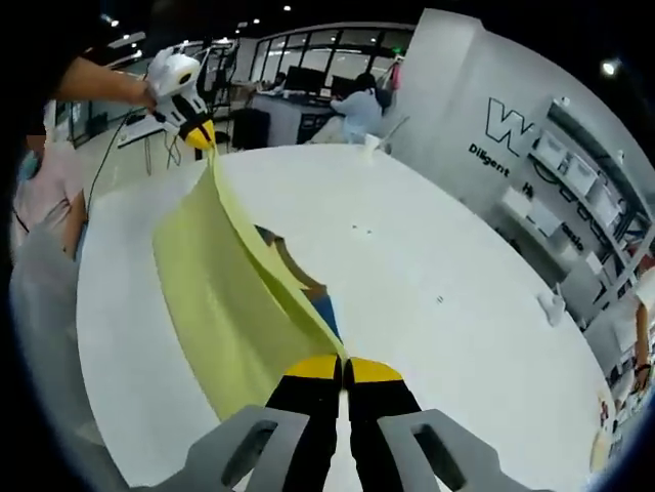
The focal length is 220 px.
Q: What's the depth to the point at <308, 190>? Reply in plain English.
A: Maybe 51.1 centimeters.
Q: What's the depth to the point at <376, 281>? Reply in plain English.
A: Maybe 36.1 centimeters.
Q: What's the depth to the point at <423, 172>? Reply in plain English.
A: Maybe 232.7 centimeters.
